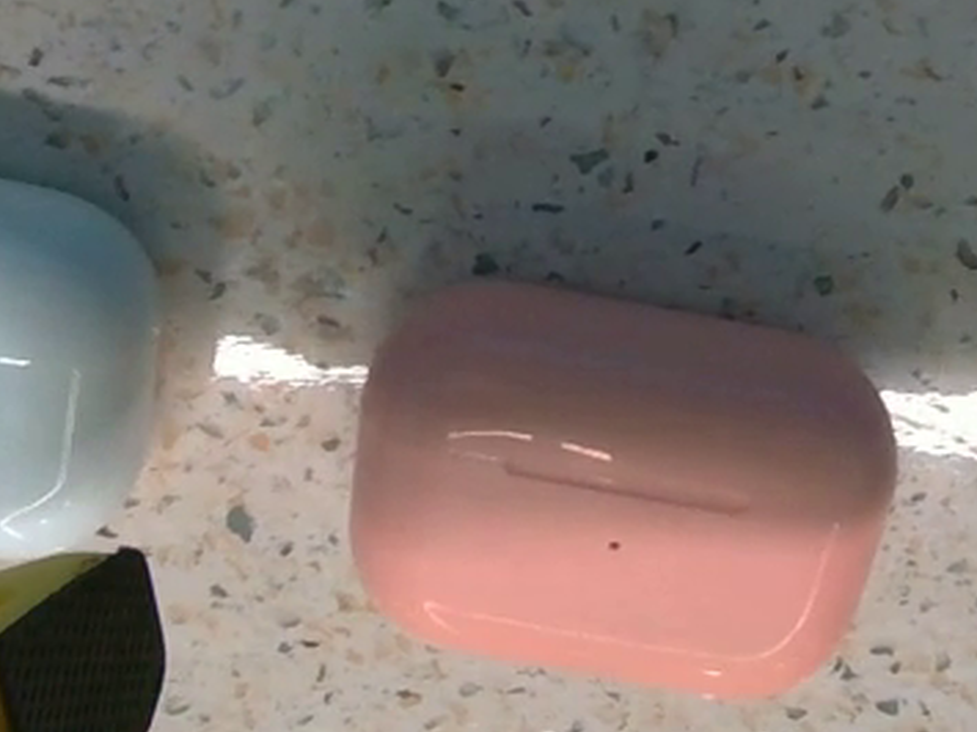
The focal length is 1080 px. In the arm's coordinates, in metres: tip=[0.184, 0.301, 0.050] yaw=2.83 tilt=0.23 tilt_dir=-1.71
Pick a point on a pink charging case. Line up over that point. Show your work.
Pink charging case: at (615, 488)
Spot straight below the gripper: (627, 466)
Gap right in the picture ≈ -0.001 m
Gap up in the picture ≈ -0.003 m
Picture right, in the arm's axes = (cos(yaw), sin(yaw)) = (cos(2.83), sin(2.83)) = (-0.952, 0.307)
Picture up, in the arm's axes = (-sin(yaw), cos(yaw)) = (-0.307, -0.952)
Move = gap right × picture right + gap up × picture up = -0.001 × (-0.952, 0.307) + (-0.003) × (-0.307, -0.952) = (0.002, 0.003) m
Goal = tip + move = (0.184, 0.301) + (0.002, 0.003) = (0.186, 0.304) m
Length of the move = √(0.002² + 0.003²) = 0.004 m
Lined up already (within 0.02 m)? 0.004 < 0.02, so yes
